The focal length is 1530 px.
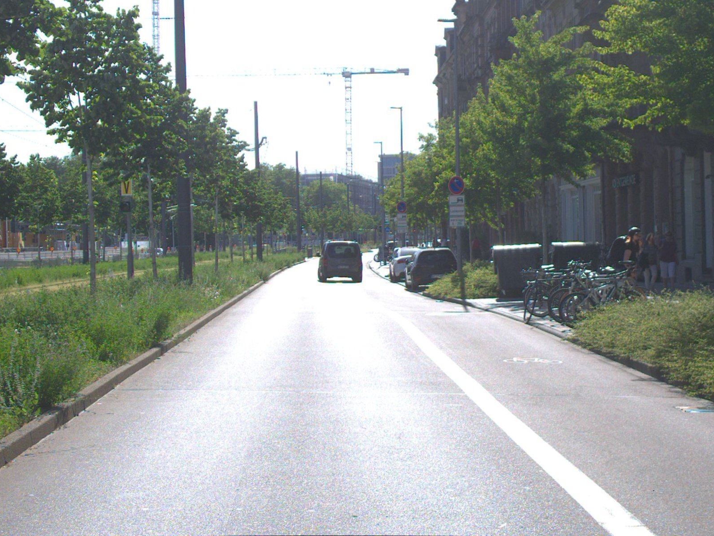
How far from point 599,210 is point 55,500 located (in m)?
56.9

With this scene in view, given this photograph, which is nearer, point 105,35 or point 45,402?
point 45,402

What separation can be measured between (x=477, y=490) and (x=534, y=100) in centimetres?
3535

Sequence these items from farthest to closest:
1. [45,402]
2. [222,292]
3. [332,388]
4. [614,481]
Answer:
[222,292] > [332,388] > [45,402] > [614,481]

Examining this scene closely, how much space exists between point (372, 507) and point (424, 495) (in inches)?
21.7

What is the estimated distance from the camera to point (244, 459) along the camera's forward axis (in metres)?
11.2

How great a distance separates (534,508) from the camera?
30.4 feet

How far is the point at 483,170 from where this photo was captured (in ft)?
176

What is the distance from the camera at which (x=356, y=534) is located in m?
8.29

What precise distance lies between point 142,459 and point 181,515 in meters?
2.25

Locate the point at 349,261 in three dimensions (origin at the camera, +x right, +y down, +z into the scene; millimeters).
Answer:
(-326, -258, 66835)

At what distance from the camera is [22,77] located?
44.6ft

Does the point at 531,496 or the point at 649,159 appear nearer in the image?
the point at 531,496

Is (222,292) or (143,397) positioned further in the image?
(222,292)

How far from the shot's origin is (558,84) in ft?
141

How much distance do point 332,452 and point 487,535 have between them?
3462 mm

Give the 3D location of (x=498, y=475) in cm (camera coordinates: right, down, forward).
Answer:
(98, 143, 1065)

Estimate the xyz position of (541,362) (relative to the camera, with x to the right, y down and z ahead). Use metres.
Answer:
(2.51, 1.28, 20.81)

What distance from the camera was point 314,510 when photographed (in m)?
9.14

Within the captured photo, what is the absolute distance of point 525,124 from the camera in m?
42.9

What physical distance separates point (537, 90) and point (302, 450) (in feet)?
108

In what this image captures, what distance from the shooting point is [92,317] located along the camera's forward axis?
22.0 metres

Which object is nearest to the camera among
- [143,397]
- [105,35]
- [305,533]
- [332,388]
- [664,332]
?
[305,533]
